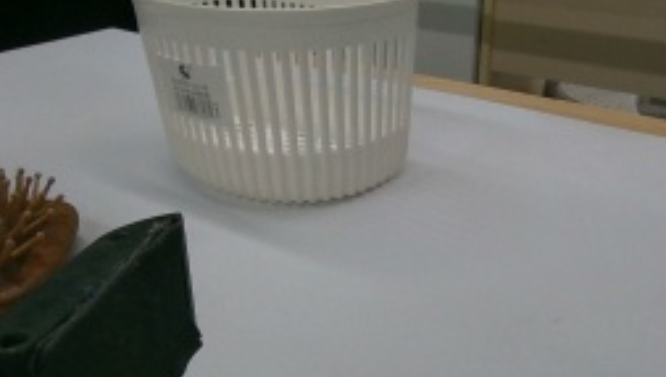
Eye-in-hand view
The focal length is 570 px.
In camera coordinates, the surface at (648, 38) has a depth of 124.4 centimetres.
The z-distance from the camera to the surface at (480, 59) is 149.1 centimetres.
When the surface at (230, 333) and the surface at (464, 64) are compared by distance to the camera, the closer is the surface at (230, 333).
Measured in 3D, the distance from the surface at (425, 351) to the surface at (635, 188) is 17.7 centimetres.
